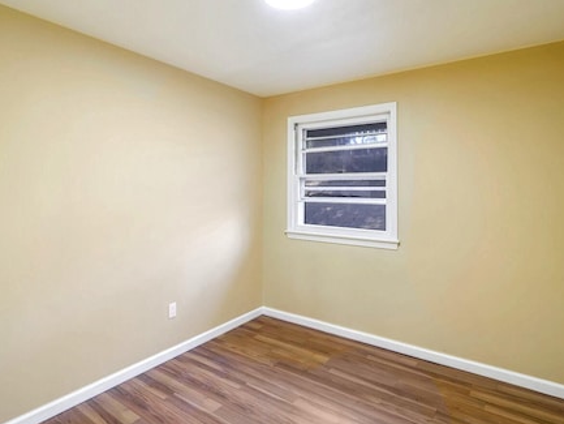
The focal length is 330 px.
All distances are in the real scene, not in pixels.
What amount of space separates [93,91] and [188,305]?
1858mm

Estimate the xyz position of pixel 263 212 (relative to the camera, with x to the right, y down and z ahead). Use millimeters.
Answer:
(-214, -13, 3718)

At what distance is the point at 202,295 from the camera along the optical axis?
3.03 meters

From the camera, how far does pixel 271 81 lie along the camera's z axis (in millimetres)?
3057

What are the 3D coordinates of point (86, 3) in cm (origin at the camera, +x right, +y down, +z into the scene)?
(-107, -115, 169)

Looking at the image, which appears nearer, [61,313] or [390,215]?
[61,313]

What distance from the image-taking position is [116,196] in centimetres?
232

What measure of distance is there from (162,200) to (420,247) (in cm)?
216

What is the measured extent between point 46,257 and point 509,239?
3.12m

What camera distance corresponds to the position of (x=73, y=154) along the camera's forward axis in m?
2.06

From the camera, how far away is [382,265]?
9.82ft

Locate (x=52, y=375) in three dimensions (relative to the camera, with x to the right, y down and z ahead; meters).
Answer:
(-1.42, 1.00, 2.05)

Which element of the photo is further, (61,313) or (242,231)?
(242,231)

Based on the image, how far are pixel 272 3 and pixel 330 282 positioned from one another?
246cm

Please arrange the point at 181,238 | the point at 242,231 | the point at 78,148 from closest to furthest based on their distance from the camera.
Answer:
the point at 78,148
the point at 181,238
the point at 242,231

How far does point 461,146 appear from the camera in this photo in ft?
8.45

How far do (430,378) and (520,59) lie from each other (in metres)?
2.39

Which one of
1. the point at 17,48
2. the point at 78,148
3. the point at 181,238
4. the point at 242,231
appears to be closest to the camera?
the point at 17,48

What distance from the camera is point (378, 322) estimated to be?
3039mm

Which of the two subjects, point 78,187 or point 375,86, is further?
point 375,86

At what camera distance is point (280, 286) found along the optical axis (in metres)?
3.63

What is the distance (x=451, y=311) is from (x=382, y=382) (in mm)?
785

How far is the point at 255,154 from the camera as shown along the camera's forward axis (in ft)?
11.7
